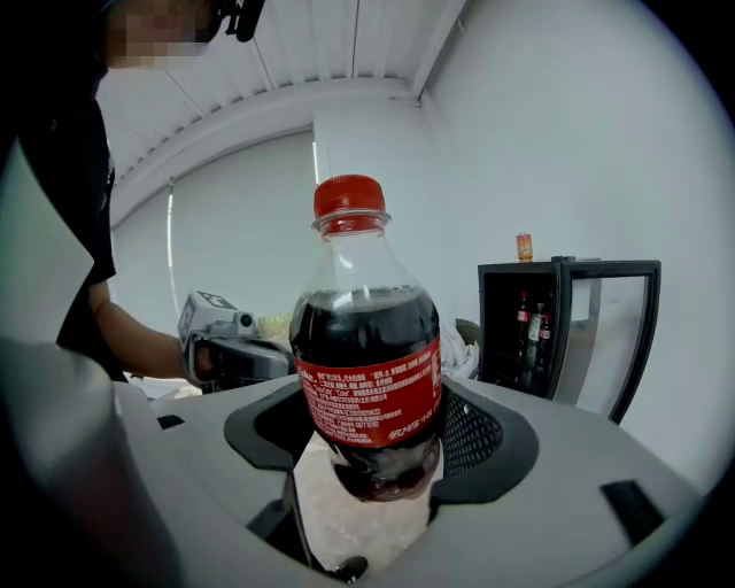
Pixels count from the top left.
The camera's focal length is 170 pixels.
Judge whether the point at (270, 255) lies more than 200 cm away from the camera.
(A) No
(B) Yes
(A) No
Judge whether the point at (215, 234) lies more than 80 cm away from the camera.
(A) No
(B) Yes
(B) Yes
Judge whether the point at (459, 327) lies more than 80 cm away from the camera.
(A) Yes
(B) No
(A) Yes
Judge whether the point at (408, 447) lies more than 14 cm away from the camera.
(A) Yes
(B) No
(B) No
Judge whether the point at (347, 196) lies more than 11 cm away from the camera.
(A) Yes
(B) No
(B) No
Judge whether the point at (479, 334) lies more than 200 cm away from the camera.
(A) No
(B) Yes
(A) No
